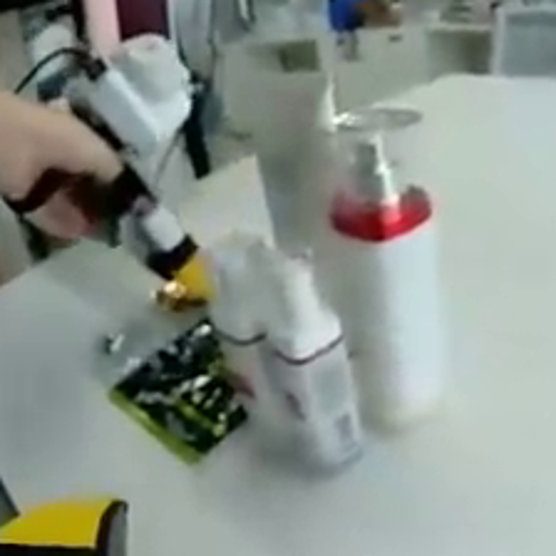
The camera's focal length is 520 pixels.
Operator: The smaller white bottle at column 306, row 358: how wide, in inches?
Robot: 1.4 in
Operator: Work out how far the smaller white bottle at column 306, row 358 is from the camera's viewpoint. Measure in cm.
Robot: 21.5 cm
